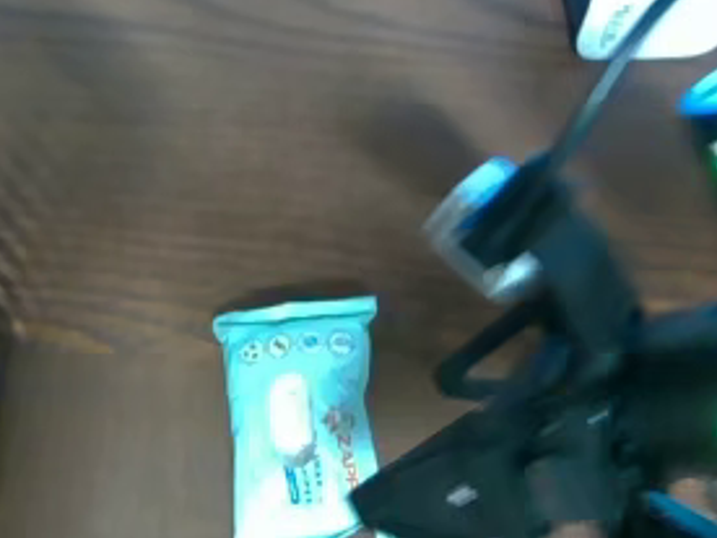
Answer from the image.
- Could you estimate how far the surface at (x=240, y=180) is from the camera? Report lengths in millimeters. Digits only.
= 490
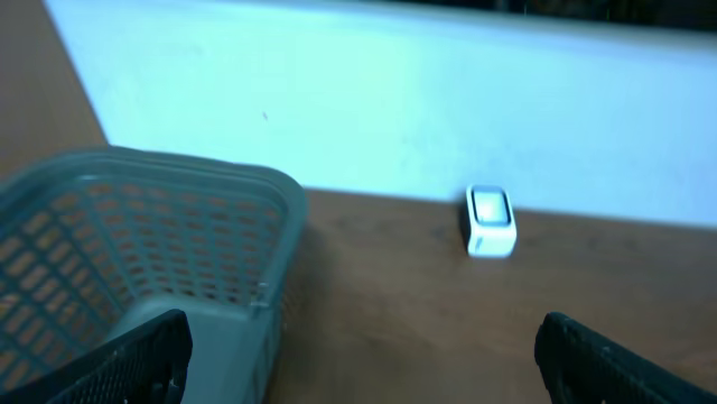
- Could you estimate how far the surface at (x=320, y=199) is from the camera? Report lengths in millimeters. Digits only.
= 803
